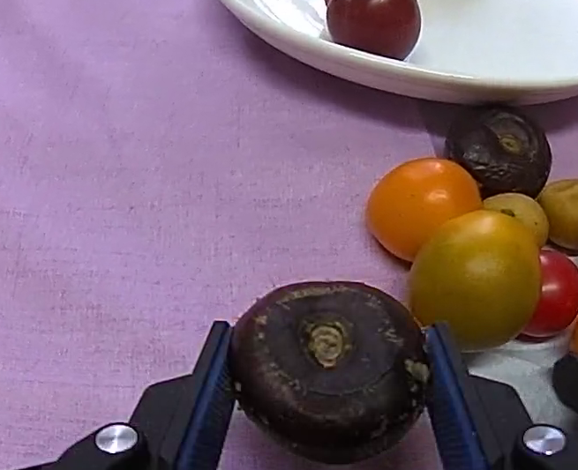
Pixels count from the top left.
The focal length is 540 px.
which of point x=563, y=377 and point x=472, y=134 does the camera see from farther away Point x=472, y=134 is the farther one.
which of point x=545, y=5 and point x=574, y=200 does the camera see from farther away Point x=545, y=5 is the farther one.
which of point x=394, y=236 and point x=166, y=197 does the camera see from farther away Point x=166, y=197 is the farther one.
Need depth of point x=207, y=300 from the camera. Around 17.5 cm.
